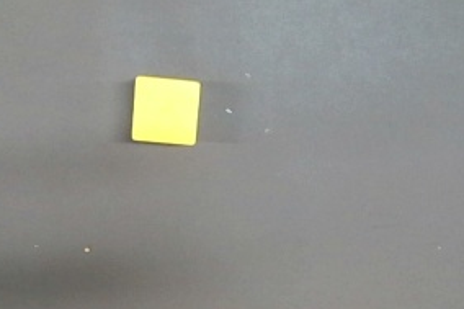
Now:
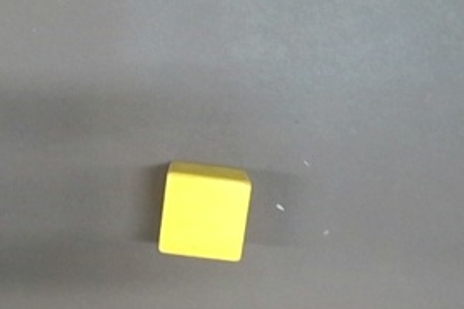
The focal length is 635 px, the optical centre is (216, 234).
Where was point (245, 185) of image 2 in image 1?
[196, 83]
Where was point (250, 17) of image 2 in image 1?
out of view
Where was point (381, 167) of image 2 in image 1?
[307, 76]
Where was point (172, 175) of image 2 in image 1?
[139, 78]
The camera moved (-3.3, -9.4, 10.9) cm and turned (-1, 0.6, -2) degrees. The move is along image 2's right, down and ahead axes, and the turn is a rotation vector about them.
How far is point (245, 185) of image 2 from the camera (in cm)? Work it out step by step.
Same point in image 1: (196, 83)
Lens distortion: small
Corrected for the turn = (196, 83) rotated by (1, -0.6, 2) degrees = (195, 70)
Shift in y = 70 − 185 = -115 px
Pixels from centre = 70 − 234 = -164 px
Depth = (focal length × move down − pixels from centre × move ahead) / shift = (635 × (-9.4) − (-164) × 10.9) / (-115) = (-5969 − (-1787.6)) / (-115) = -4181.4 / (-115) = 36.4 cm
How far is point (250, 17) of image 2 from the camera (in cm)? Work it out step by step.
Same point in image 1: out of view, so can't triangulate
Depth by eye ≈ 38.8 cm
